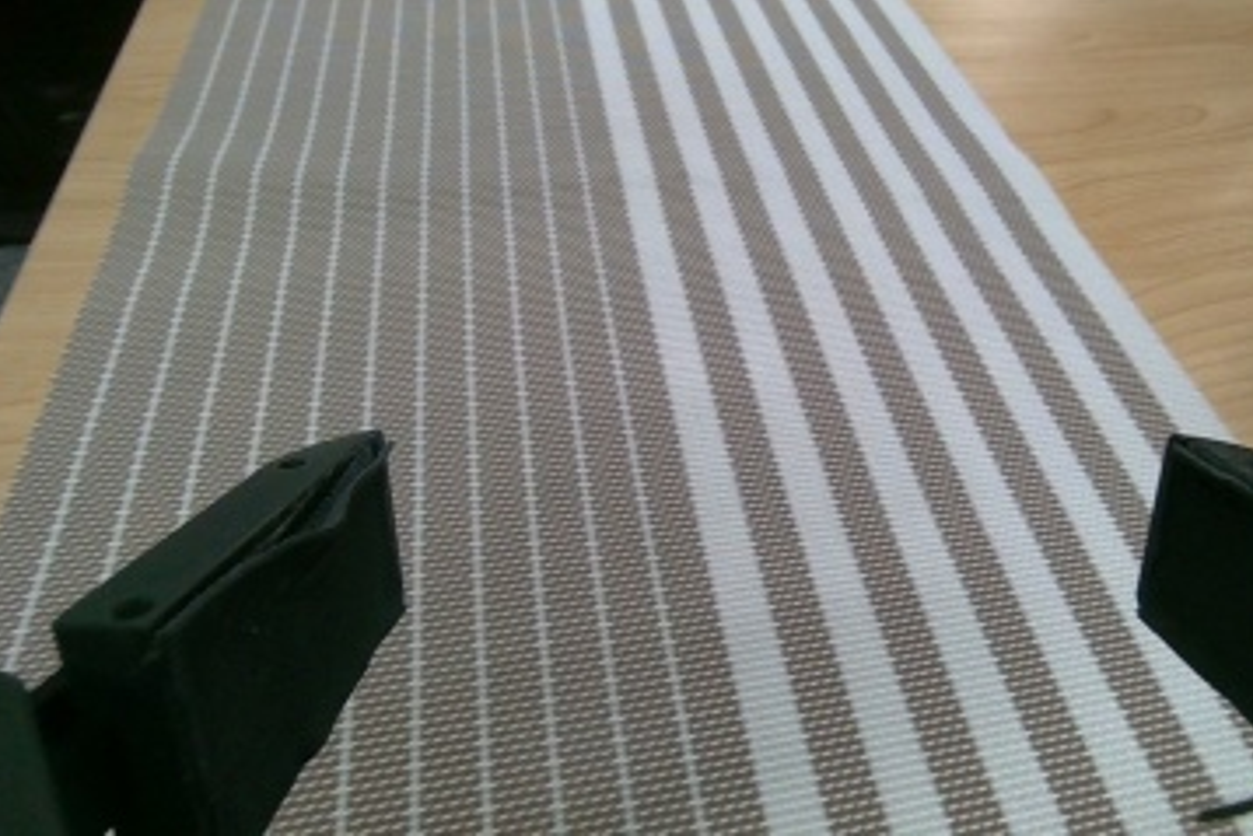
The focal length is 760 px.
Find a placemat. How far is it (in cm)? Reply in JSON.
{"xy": [712, 386], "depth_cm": 20.4}
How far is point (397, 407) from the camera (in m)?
0.192
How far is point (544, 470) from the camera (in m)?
0.184
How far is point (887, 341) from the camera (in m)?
0.219
